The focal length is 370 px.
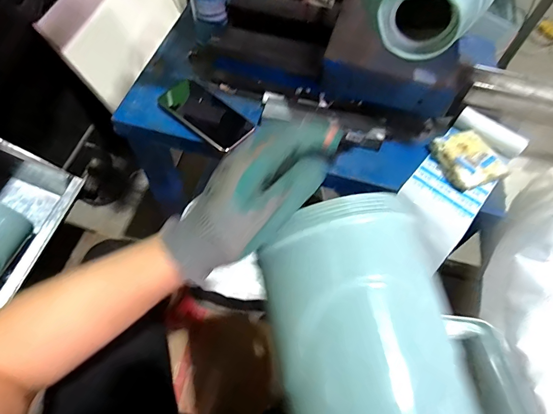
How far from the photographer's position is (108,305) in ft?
1.008

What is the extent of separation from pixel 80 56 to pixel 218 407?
3.288 feet

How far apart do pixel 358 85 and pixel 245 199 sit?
0.376 metres

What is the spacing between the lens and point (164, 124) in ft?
2.062

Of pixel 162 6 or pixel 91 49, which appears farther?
pixel 162 6

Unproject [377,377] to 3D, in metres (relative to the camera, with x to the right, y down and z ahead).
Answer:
(0.073, 0.124, 0.265)

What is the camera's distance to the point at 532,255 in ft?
1.275

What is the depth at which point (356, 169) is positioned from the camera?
59.3cm

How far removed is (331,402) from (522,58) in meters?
2.106

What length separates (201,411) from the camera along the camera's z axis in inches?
33.65

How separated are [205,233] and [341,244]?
111 millimetres

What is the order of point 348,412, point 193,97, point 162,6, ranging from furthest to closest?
1. point 162,6
2. point 193,97
3. point 348,412

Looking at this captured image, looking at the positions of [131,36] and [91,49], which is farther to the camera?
[131,36]

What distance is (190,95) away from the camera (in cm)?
63.5

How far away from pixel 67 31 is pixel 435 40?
98.3 cm

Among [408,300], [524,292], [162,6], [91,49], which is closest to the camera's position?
[408,300]

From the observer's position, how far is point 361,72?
55.8 cm

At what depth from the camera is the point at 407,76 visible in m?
0.545

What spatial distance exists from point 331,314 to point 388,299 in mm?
53

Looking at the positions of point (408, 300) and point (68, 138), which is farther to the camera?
point (68, 138)

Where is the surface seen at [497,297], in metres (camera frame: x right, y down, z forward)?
(0.258, 0.105, 0.426)

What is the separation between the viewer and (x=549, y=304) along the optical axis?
1.527 ft

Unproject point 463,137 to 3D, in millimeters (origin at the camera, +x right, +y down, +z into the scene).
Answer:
(307, -114, 599)
